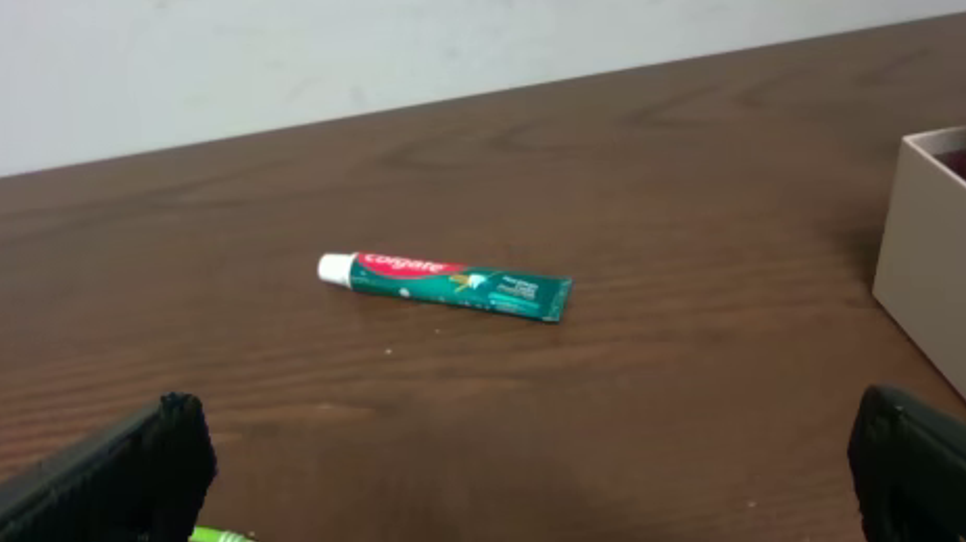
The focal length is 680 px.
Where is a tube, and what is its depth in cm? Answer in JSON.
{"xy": [516, 294], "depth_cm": 36.4}
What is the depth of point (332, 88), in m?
0.606
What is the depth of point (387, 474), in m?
0.293
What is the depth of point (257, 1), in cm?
56.1
